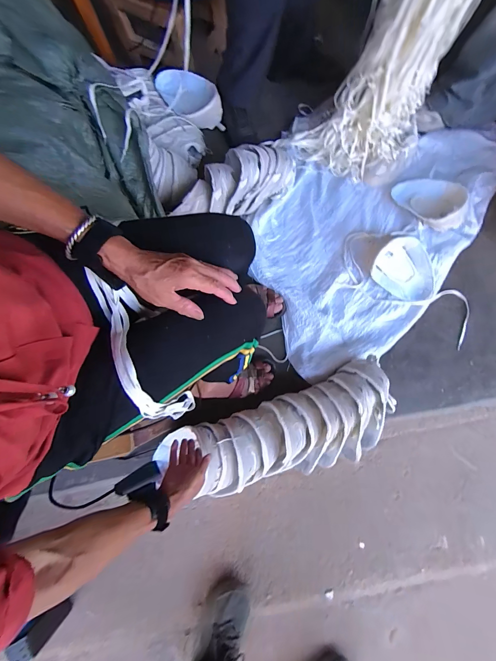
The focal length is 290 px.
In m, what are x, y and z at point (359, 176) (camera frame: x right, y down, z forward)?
(0.393, -0.548, 0.969)

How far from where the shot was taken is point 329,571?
2.662 feet

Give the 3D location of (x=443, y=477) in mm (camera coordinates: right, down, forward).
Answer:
(544, 397, 831)

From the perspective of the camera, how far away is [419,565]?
803 millimetres

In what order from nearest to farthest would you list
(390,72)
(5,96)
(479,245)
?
(5,96) → (390,72) → (479,245)

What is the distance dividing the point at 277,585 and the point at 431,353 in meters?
0.747

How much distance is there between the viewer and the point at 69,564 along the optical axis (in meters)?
0.392

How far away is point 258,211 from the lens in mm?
946

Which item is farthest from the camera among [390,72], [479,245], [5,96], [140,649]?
[479,245]

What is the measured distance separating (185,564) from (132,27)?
1.754 metres

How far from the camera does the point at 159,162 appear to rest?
88.5cm

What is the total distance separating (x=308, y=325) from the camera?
84.7 cm

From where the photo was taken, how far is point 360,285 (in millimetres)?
885

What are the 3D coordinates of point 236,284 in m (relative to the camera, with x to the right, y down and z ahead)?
(-0.015, -0.071, 0.421)

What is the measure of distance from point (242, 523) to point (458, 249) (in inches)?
40.95

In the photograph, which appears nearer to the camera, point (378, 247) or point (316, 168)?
point (378, 247)

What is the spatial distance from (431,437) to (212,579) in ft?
2.285

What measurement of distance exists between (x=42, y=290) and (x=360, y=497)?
890 mm

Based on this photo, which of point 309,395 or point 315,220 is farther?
point 315,220

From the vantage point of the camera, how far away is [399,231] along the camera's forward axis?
923 mm

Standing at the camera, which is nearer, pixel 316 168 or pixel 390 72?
pixel 390 72

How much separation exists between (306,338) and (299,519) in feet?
1.586

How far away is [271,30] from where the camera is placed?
76.1cm
